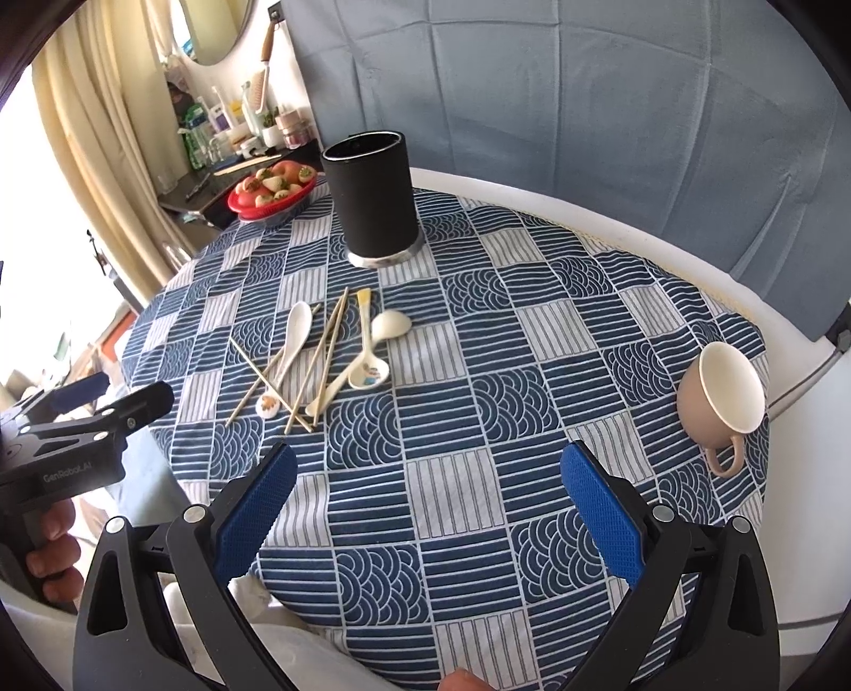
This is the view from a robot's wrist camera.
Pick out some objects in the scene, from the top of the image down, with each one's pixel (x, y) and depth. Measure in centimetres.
red apple: [288, 169]; 50.7 cm
black cylindrical container: [367, 174]; 32.7 cm
red apple: [247, 198]; 47.8 cm
red fruit bowl: [245, 213]; 47.7 cm
white spoon: [300, 318]; 36.4 cm
white spoon: [389, 324]; 35.4 cm
white spoon: [372, 370]; 33.5 cm

